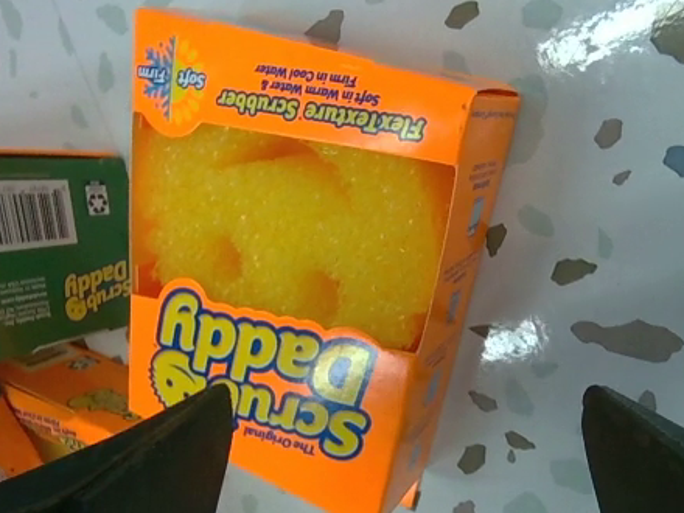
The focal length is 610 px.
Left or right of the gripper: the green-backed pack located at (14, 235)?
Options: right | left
left
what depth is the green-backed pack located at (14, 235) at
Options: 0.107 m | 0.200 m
0.200 m
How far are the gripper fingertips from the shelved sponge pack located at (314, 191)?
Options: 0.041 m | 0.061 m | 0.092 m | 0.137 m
0.061 m
